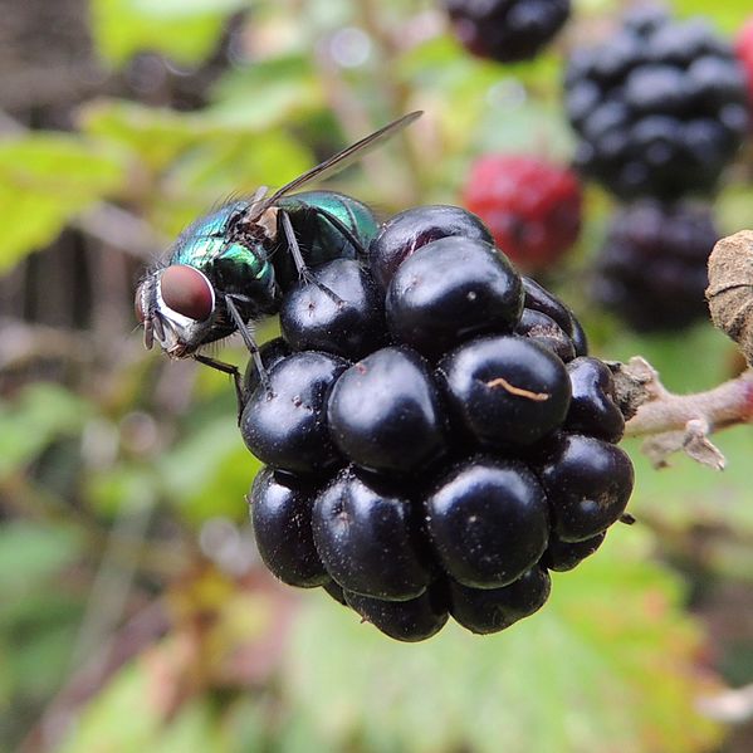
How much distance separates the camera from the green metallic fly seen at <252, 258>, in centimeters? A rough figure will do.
~6 cm
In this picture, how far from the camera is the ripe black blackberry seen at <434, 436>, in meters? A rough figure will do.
~0.05 m
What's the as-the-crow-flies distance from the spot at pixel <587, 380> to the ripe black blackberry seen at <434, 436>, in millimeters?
~7 mm
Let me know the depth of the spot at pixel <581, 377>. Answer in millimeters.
~56 mm
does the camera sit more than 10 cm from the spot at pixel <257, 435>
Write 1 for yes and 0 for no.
0
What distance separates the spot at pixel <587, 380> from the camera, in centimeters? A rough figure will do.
~6 cm
